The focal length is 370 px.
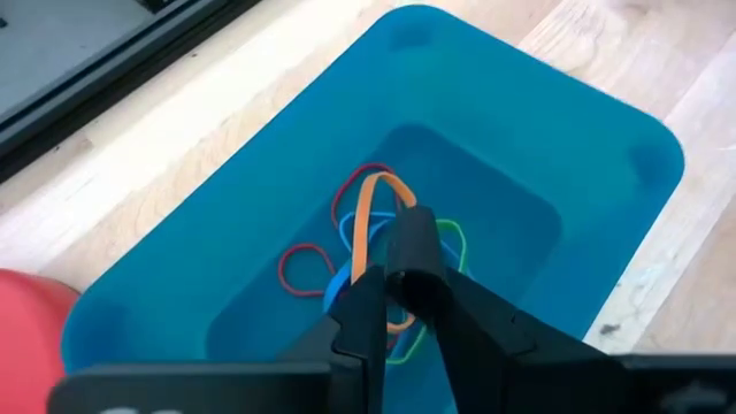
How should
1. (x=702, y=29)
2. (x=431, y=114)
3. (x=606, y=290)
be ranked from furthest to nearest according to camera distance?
(x=702, y=29), (x=431, y=114), (x=606, y=290)

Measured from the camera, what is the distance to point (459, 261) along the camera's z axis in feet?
0.58

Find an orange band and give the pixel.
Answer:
[363, 219]

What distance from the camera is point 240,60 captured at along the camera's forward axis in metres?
0.24

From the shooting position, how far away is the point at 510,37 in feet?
0.77

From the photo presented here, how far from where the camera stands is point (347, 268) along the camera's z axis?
0.17m

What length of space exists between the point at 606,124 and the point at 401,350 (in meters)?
0.12

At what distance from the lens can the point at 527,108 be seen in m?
0.16

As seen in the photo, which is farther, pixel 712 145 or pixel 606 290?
pixel 712 145

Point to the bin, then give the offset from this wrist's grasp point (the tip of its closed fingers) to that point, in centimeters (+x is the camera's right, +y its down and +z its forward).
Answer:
(576, 161), offset (8.0, -4.1, 5.3)

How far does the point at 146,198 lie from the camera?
0.665ft

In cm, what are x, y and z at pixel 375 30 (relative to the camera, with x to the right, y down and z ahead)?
(0.2, -7.5, 15.4)

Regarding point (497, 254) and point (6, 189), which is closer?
point (497, 254)

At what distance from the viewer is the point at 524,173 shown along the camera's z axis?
0.621 ft

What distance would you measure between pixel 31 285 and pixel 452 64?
0.22 meters

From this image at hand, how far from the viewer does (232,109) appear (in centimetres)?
22.3

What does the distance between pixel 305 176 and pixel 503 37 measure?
0.526 ft

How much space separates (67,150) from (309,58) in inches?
6.10

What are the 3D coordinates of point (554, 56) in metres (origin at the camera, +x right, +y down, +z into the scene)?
(0.113, -0.095, 0.227)
